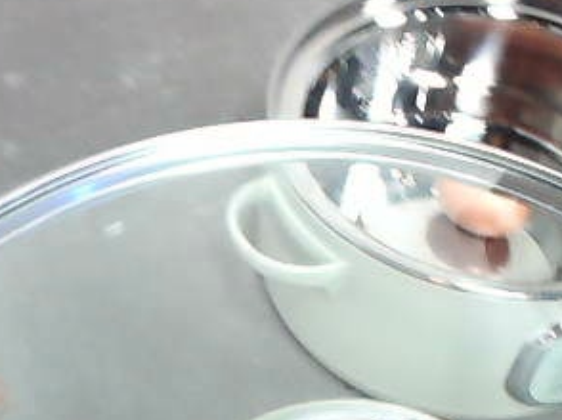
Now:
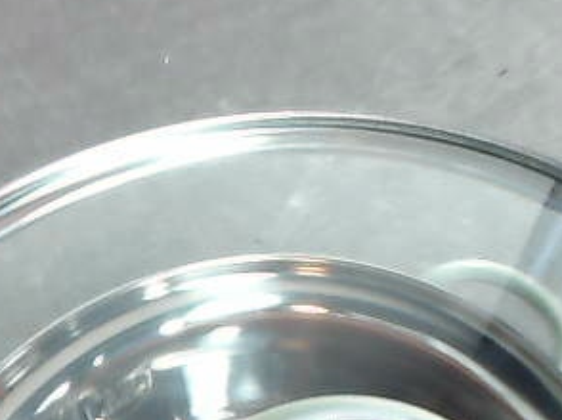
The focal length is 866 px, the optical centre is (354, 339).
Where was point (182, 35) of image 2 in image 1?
out of view
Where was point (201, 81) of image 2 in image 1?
out of view
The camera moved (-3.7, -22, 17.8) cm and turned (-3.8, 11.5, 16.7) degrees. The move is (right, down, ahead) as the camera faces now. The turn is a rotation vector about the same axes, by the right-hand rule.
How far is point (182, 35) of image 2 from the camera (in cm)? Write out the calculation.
Same point in image 1: out of view, so can't triangulate
Estimated depth: about 58.3 cm
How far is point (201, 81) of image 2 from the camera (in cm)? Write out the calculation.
Same point in image 1: out of view, so can't triangulate
Estimated depth: about 56.2 cm
